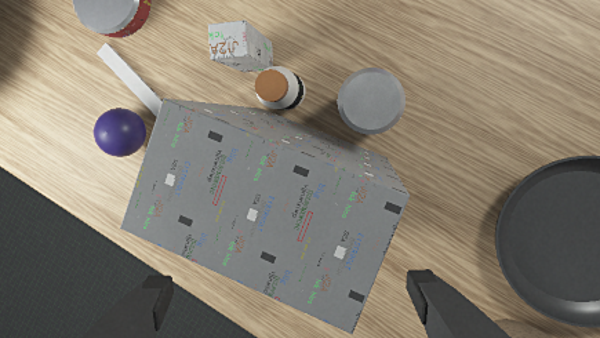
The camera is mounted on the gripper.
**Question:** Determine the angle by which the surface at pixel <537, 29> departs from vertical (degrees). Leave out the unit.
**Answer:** 90

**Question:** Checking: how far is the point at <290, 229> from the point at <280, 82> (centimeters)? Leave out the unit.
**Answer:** 18.4

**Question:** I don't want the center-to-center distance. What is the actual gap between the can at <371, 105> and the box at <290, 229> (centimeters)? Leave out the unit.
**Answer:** 1.8

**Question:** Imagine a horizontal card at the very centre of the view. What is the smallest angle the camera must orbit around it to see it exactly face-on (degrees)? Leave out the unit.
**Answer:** 11

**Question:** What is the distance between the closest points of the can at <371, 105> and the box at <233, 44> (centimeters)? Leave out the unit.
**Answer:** 8.8

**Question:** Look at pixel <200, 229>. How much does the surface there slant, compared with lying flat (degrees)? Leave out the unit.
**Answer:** 0

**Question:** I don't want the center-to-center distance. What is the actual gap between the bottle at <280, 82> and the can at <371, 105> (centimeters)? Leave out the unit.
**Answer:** 4.5

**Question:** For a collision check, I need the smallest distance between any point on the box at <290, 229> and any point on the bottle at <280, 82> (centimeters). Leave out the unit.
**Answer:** 0.7

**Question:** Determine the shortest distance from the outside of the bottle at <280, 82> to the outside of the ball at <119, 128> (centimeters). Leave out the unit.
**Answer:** 14.6

